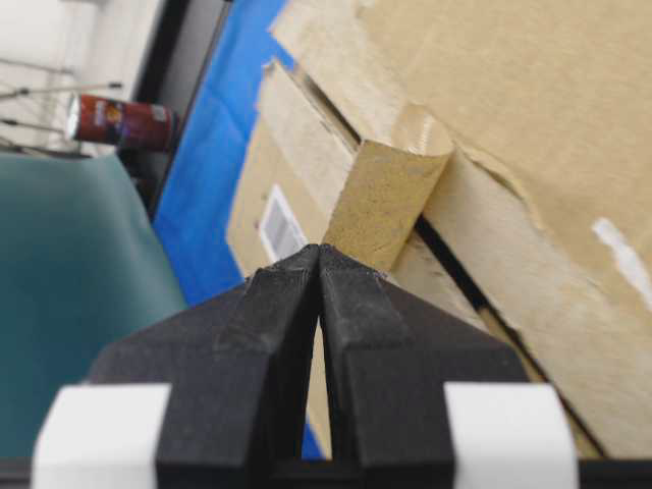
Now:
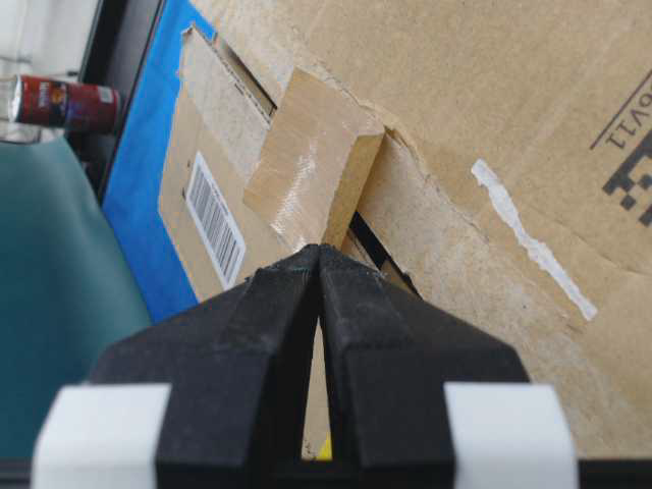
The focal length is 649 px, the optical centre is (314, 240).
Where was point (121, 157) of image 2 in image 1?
[173, 175]
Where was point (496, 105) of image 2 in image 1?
[624, 163]
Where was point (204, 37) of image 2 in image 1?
[286, 71]
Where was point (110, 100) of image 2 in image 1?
[163, 118]
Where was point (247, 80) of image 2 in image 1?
[333, 118]
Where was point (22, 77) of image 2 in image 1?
[80, 97]
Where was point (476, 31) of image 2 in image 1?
[600, 85]
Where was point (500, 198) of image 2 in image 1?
[628, 260]
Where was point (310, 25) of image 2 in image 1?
[406, 67]
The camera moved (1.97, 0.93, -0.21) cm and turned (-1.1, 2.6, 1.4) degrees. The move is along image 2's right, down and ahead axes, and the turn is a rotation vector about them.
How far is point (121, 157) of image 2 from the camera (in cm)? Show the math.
In image 1: (173, 175)
Lens distortion: small
With the camera's turn undone = (173, 175) rotated by (1.1, -2.6, -1.4) degrees = (140, 165)
Shift in x = 140 − 121 = 19 px
Pixels from centre = 140 − 314 = -174 px
Depth = (focal length × move right − pixels from centre × move ahead) / shift = (649 × 1.97 − (-174) × (-0.21)) / 19 = (1278.53 − 36.54) / 19 = 1241.99 / 19 = 65.4 cm
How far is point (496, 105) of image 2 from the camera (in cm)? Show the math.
In image 1: (624, 163)
Lens distortion: small
With the camera's turn undone = (624, 163) rotated by (1.1, -2.6, -1.4) degrees = (587, 145)
Shift in x = 587 − 496 = 91 px
Pixels from centre = 587 − 314 = 273 px
Depth = (focal length × move right − pixels from centre × move ahead) / shift = (649 × 1.97 − 273 × (-0.21)) / 91 = (1278.53 − (-57.33)) / 91 = 1335.86 / 91 = 14.7 cm
